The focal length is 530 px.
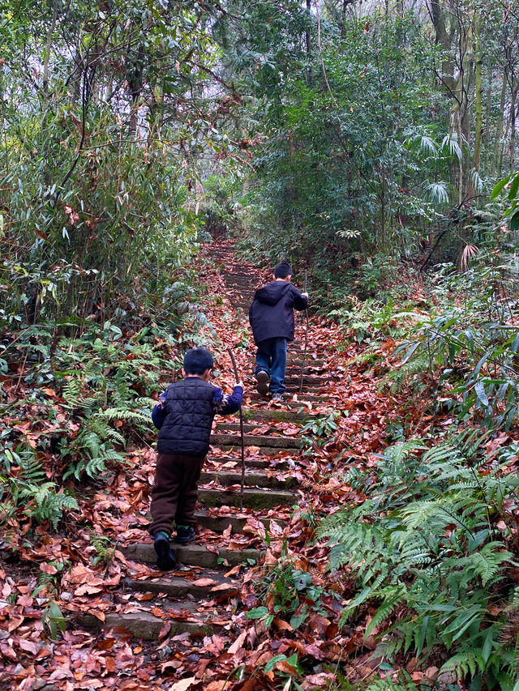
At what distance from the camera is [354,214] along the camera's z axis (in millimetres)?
11195

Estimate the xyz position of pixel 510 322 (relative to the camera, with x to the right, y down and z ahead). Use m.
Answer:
(2.42, -0.22, 5.08)

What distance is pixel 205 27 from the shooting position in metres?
9.30

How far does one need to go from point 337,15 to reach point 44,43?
30.8 feet

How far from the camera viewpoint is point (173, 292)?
26.9ft

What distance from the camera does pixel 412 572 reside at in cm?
316

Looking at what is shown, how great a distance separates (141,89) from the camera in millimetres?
8102

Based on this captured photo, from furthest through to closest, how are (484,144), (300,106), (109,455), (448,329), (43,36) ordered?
(484,144), (300,106), (43,36), (109,455), (448,329)

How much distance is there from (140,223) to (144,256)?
0.56 m

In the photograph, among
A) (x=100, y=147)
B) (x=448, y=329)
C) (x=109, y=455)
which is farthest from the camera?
(x=100, y=147)

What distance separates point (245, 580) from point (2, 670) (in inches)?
64.1

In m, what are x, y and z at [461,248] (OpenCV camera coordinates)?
(4.41, -2.12, 11.50)

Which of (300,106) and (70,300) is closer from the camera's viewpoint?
(70,300)

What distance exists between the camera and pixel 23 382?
555 cm

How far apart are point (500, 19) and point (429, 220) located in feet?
15.3

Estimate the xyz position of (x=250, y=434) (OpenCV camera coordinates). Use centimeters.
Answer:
(-11, 104, 612)

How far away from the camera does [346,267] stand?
462 inches

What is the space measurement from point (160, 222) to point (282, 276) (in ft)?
6.41

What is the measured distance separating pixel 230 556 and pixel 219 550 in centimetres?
11

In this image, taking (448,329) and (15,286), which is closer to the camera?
(448,329)

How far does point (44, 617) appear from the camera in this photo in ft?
11.0

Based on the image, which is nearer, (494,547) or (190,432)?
(494,547)

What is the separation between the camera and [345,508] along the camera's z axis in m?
4.09
